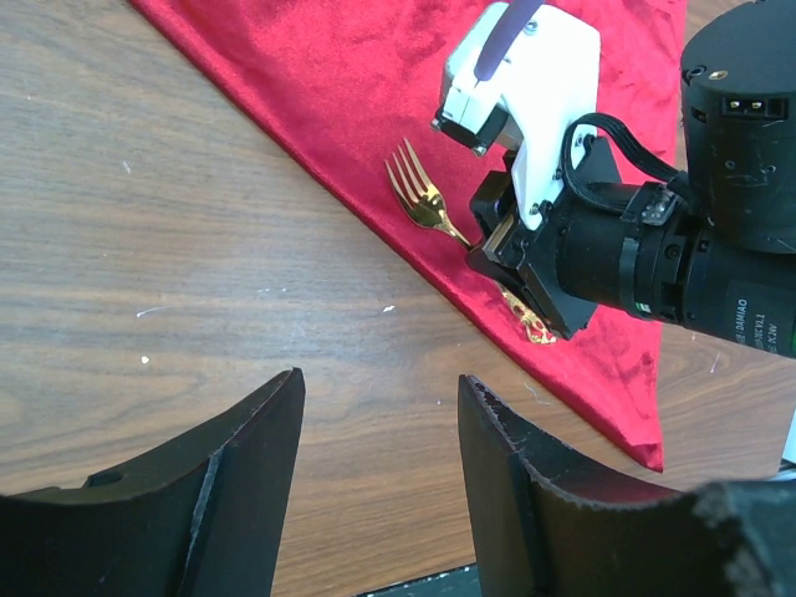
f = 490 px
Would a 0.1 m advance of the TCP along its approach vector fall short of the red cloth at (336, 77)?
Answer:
yes
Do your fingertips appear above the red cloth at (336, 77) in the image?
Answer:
no
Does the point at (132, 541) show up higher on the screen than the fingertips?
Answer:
no
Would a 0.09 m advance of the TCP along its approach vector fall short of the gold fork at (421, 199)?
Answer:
yes
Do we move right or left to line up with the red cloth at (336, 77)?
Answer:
left
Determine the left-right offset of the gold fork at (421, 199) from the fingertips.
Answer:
0.019 m to the right
